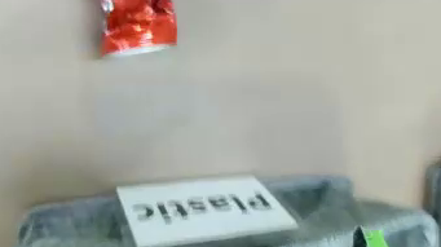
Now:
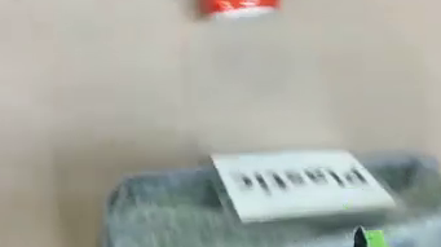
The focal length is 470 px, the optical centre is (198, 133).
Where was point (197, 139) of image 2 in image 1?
[101, 172]
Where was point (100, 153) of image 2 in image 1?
[9, 189]
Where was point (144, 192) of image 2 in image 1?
[50, 223]
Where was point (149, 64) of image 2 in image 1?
[51, 101]
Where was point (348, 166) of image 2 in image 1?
[252, 191]
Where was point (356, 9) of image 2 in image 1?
[256, 38]
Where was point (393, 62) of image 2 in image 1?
[297, 87]
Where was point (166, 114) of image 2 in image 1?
[70, 149]
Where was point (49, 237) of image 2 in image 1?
out of view
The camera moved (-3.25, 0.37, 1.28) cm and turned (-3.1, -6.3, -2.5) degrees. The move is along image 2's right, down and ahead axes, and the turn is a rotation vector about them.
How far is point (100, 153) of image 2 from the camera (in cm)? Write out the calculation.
Same point in image 1: (9, 189)
Lens distortion: too large to triangulate
Estimated depth ≈ 30.9 cm
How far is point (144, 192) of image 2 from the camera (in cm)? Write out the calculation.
Same point in image 1: (50, 223)
Lens distortion: too large to triangulate
Estimated depth ≈ 30.7 cm
